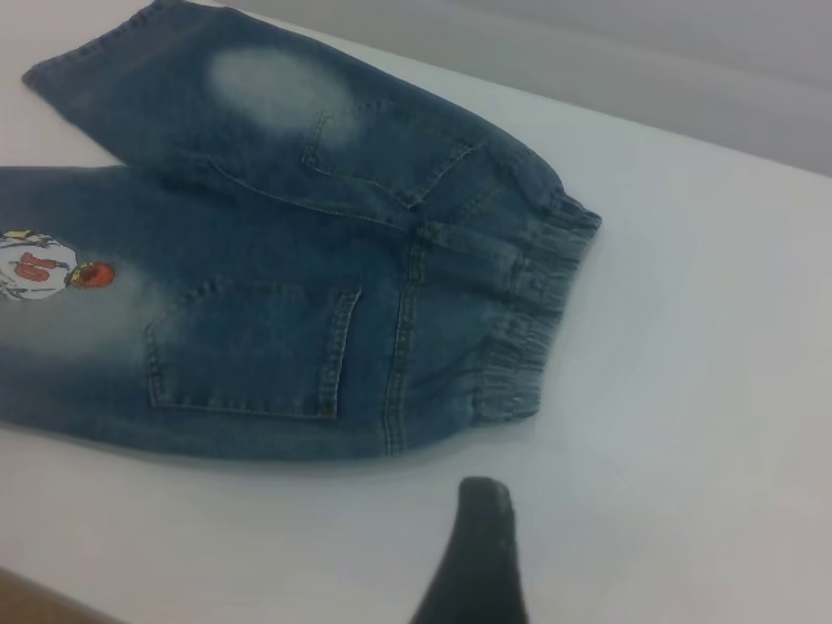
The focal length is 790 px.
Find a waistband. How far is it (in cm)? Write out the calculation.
Pixel: (533, 312)
Edge pixels: (507, 303), (559, 320)
Apparent span = sqrt((559 - 507)**2 + (320 - 303)**2) = 55 px
True span ~ 4.0 cm
Depth = focal length * true span / apparent span = 790 * 4.0 / 55 = 57.5 cm
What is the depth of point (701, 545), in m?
0.494
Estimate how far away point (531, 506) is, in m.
0.503
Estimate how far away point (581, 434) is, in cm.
53.5
